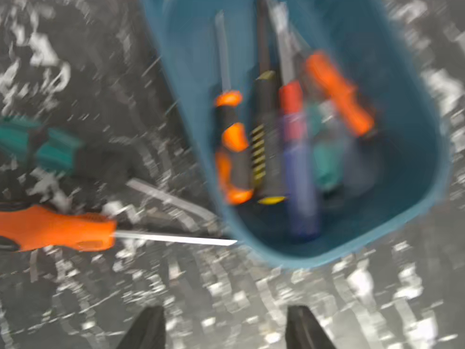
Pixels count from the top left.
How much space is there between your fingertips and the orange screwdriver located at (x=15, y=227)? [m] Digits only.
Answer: 0.184
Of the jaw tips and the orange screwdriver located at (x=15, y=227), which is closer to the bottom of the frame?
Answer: the jaw tips
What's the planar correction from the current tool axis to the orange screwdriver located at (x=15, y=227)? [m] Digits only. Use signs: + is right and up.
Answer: [-0.142, -0.055]
